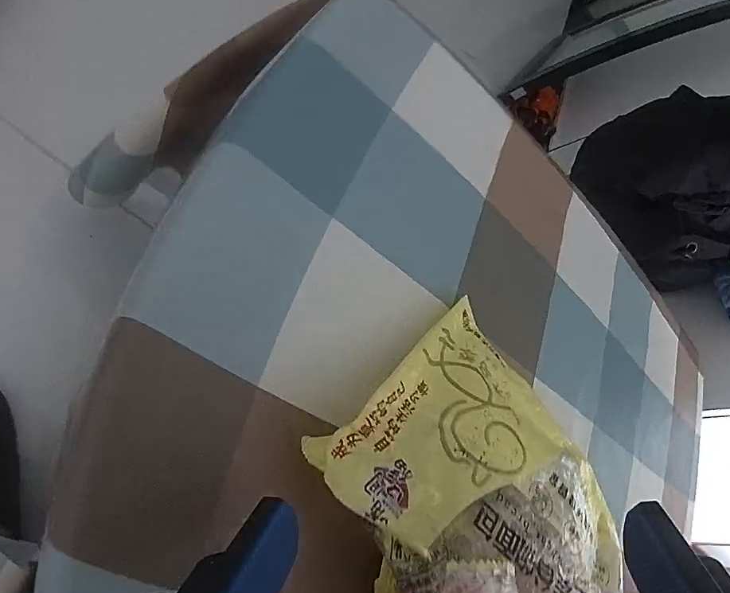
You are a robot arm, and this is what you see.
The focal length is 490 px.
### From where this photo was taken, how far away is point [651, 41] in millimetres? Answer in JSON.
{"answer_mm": 758}

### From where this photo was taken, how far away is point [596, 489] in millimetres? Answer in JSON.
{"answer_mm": 187}

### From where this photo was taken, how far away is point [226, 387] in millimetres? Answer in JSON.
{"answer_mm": 138}

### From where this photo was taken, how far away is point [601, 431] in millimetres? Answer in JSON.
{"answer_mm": 259}

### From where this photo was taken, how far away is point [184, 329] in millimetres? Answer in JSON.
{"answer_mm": 134}

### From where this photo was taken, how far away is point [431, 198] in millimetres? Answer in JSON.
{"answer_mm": 206}

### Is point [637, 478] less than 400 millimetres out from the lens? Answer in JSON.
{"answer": true}

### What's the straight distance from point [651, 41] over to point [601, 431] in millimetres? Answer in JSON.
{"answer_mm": 879}

